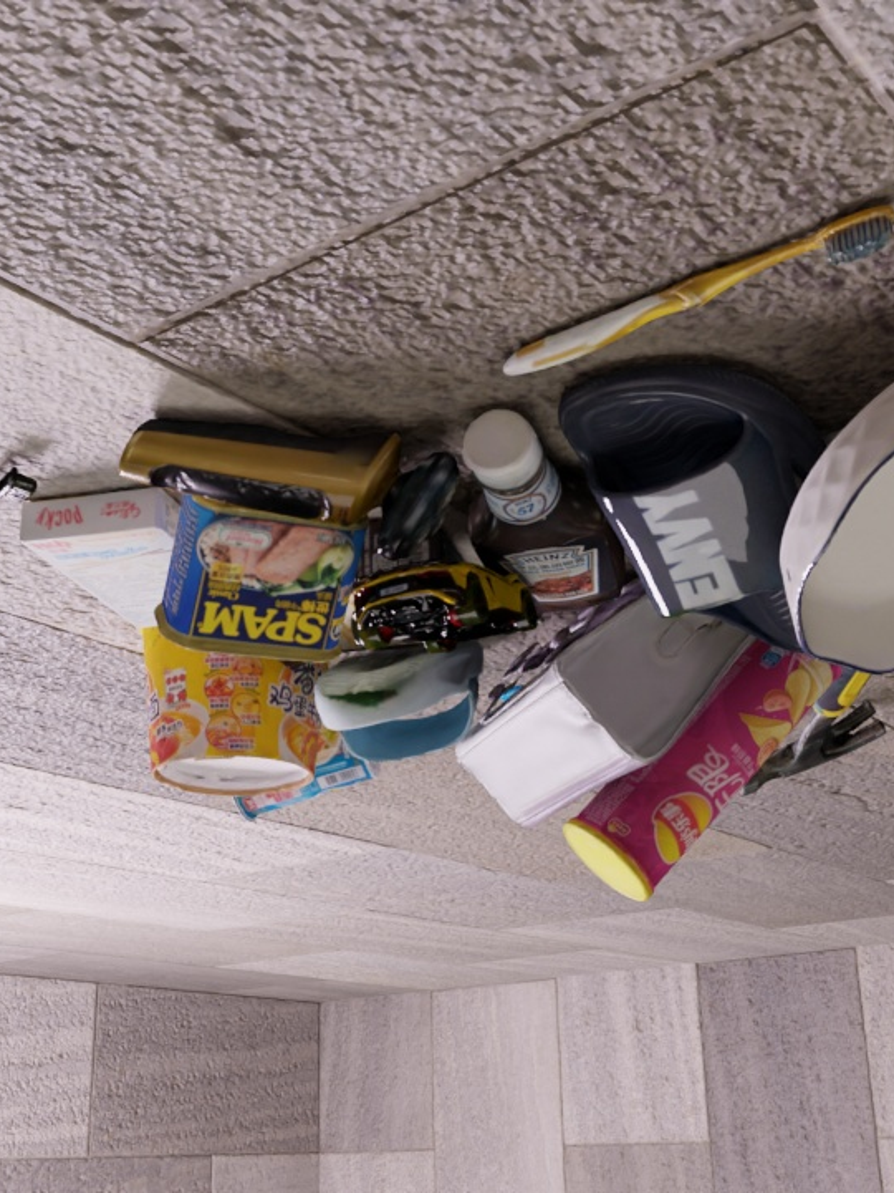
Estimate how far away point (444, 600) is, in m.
0.808
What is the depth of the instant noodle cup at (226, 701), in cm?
102.7
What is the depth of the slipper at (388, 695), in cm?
101.4
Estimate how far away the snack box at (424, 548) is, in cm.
92.3
